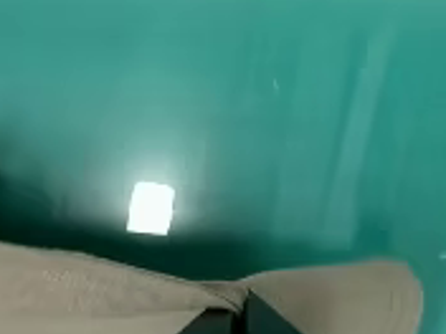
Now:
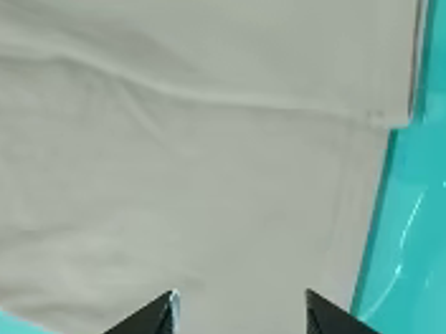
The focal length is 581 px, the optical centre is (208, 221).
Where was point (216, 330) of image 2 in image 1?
out of view
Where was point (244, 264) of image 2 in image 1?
out of view
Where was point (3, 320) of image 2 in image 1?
out of view
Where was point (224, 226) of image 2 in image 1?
out of view
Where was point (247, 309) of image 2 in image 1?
out of view
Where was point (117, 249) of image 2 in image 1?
out of view
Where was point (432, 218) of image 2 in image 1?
out of view
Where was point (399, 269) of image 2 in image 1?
out of view
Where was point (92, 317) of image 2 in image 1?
out of view
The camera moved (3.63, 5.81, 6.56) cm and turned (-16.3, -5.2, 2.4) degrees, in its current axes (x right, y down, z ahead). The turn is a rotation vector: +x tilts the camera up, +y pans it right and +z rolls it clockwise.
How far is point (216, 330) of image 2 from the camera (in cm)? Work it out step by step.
In image 1: out of view, so can't triangulate
Estimated depth ~ 40.4 cm
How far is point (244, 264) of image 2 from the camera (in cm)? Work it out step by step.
In image 1: out of view, so can't triangulate
Estimated depth ~ 38.2 cm
